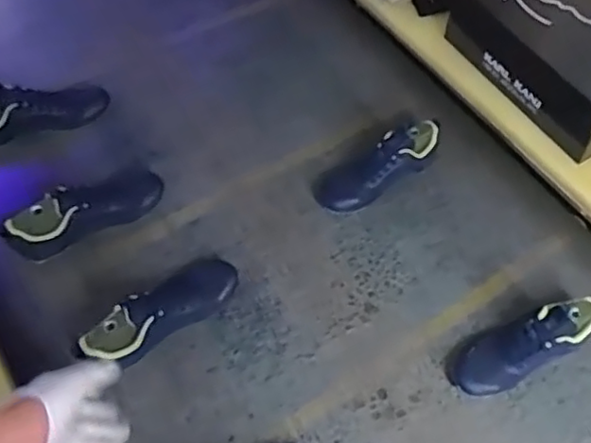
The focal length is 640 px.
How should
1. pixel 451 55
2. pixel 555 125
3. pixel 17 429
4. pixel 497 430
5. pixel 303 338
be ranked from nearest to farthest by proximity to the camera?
pixel 17 429 → pixel 497 430 → pixel 303 338 → pixel 555 125 → pixel 451 55

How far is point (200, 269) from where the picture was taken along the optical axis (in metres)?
0.934

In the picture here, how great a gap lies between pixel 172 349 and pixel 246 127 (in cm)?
42.9

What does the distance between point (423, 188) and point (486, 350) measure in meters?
0.295

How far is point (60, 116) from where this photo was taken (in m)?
1.065

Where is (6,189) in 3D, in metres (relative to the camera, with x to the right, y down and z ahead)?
(-0.424, -0.048, 1.020)

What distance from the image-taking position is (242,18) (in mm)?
1261

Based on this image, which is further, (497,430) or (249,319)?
(249,319)

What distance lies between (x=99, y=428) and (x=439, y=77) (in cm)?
77.1

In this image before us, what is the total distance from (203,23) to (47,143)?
0.373 metres

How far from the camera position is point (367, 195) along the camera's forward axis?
96.4 cm

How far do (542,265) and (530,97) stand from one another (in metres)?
0.278

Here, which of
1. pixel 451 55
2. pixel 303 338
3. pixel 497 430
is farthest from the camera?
pixel 451 55

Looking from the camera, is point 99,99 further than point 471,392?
Yes

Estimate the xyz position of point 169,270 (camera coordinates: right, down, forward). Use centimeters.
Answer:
(-17.7, 7.1, 95.7)

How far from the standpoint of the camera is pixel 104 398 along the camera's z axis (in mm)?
830

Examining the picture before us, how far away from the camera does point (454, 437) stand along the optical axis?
0.783 metres

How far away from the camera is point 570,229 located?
0.928 m

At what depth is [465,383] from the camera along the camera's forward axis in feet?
2.626

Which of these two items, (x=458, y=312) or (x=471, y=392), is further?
(x=458, y=312)

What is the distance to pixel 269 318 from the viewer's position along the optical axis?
34.72 inches

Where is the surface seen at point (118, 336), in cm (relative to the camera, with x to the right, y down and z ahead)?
(-21.0, 14.0, 81.4)

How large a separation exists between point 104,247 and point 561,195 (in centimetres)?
69.1
